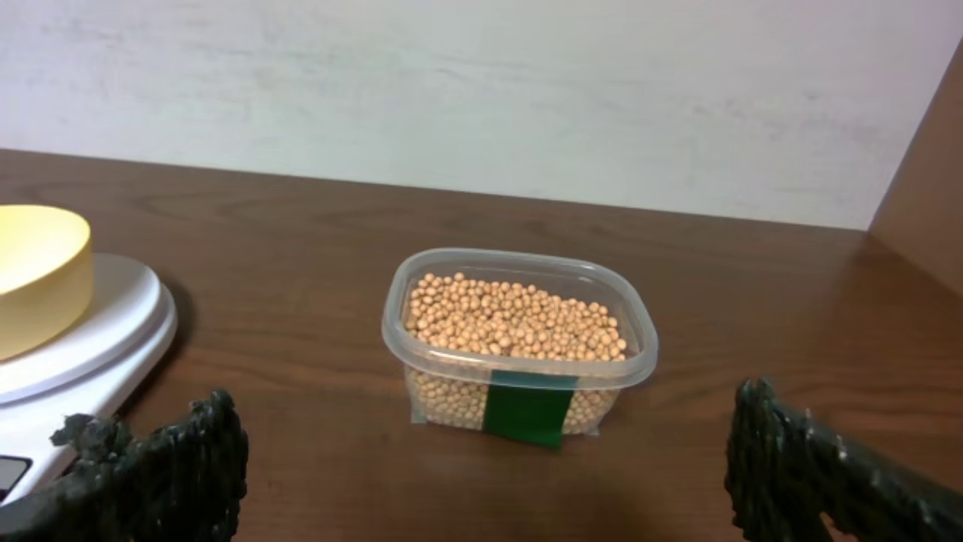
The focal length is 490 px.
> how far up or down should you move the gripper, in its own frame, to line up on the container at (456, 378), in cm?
9.1 cm down
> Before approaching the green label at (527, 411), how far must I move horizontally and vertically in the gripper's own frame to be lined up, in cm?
2.8 cm to the right, then 11.8 cm down
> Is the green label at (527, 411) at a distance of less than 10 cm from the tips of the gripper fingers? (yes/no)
no
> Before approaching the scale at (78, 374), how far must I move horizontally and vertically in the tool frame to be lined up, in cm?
22.1 cm to the left, then 9.3 cm down
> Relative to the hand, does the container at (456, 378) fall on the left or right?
left
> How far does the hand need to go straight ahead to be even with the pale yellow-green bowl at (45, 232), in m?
about 0.216 m
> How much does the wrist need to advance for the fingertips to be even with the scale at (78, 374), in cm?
about 14.5 cm
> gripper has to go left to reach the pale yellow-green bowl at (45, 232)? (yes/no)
yes
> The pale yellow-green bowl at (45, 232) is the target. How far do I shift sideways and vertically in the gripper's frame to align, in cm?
27.6 cm to the left, then 3.6 cm down
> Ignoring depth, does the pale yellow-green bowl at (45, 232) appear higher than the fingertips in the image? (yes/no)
yes
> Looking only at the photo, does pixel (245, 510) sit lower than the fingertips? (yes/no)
yes
